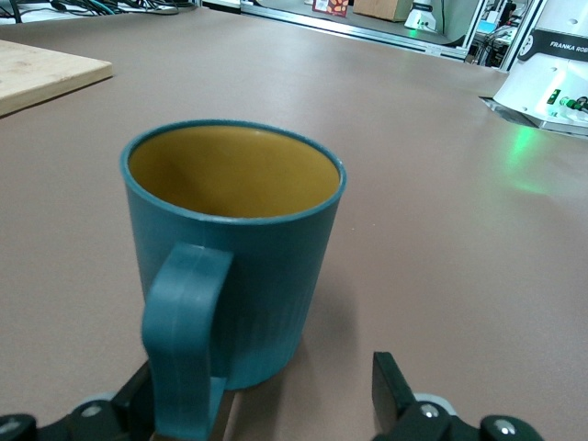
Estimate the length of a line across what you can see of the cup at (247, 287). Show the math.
Real size ≈ 11.5 cm
Endpoints: (226, 120), (259, 382)
Size in the image = √((259 − 226)² + (382 − 120)²) = 264 px
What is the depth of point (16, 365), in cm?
15.2
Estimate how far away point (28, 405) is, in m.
0.140
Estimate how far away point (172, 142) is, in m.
0.146
